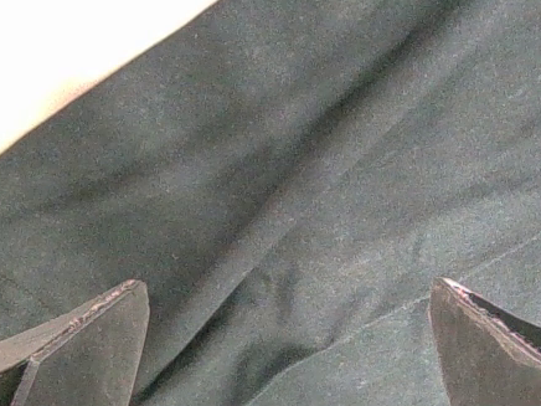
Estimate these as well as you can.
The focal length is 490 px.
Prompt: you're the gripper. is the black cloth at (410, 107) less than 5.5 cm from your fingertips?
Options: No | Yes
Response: No

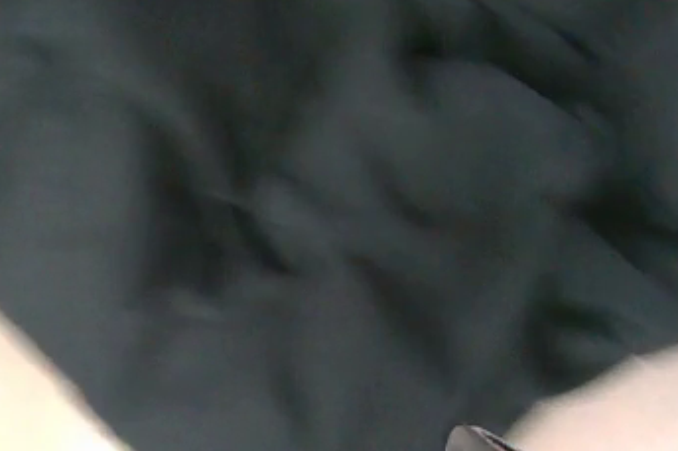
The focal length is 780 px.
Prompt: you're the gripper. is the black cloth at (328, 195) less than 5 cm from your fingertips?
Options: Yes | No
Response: No

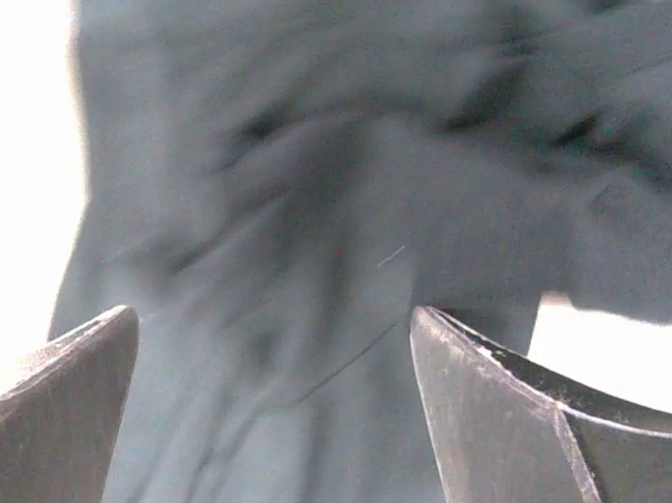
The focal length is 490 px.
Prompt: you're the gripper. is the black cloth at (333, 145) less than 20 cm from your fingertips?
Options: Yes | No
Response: Yes

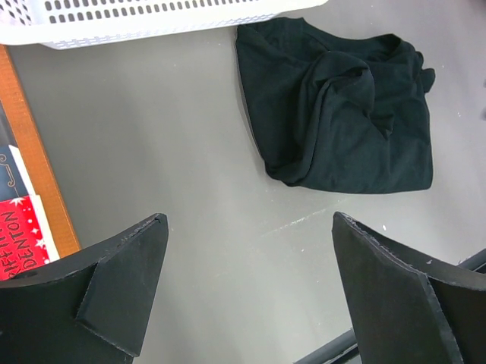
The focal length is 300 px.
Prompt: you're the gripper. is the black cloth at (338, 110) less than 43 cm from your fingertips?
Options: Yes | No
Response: Yes

